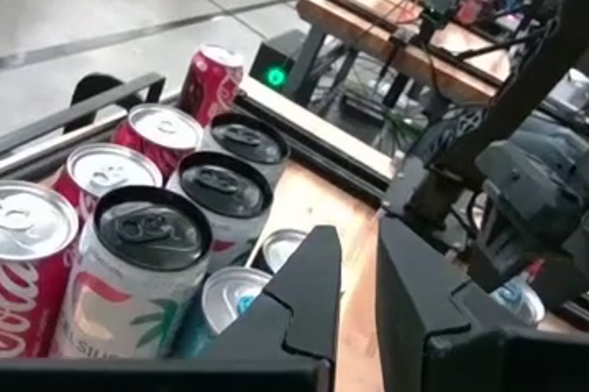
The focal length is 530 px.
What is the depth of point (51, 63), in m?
2.51
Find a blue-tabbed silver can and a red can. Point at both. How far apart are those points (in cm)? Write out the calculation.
Blue-tabbed silver can: pixel (233, 286), depth ≈ 25.3 cm
Red can: pixel (215, 71), depth ≈ 63.4 cm
Gap in the image plane ≈ 17.6 cm
Depth gap = 63.4 − 25.3 = 38.1 cm
Distance = √(gap in the image plane² + depth gap²) = √(17.6² + 38.1²) = 42.0 cm
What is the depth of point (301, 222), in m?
0.65
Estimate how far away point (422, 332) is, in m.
0.07
